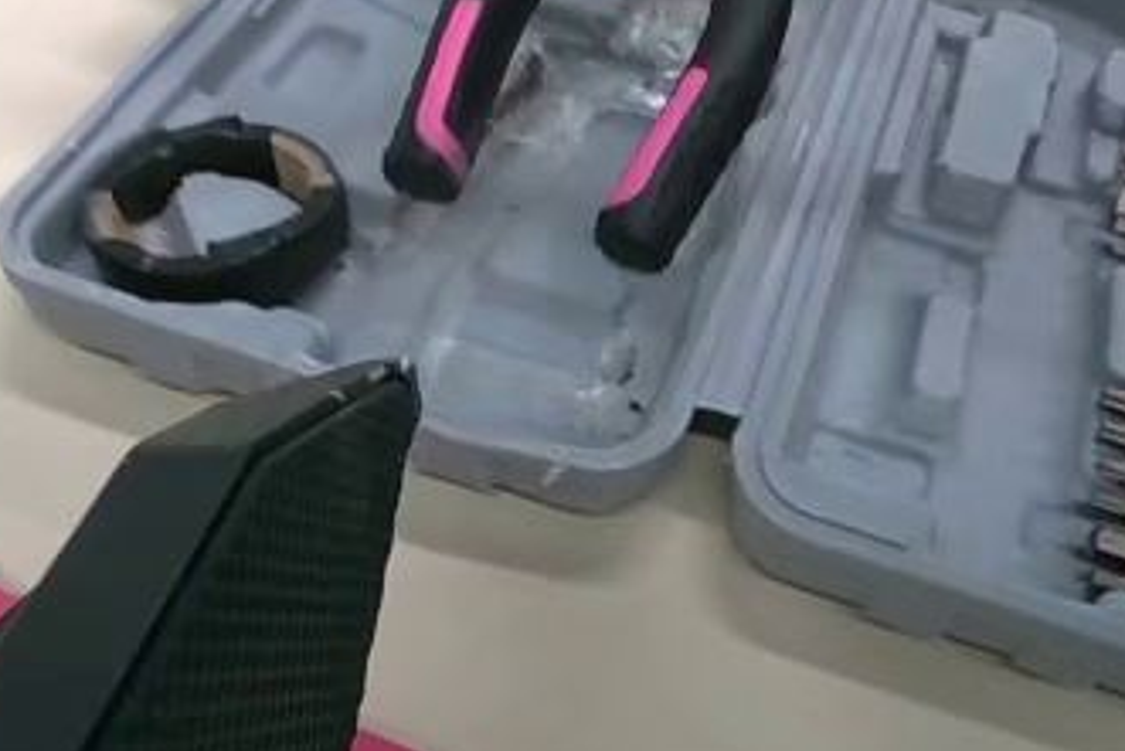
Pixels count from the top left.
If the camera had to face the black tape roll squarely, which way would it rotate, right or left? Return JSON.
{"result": "left"}
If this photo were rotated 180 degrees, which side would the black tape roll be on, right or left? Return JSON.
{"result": "right"}
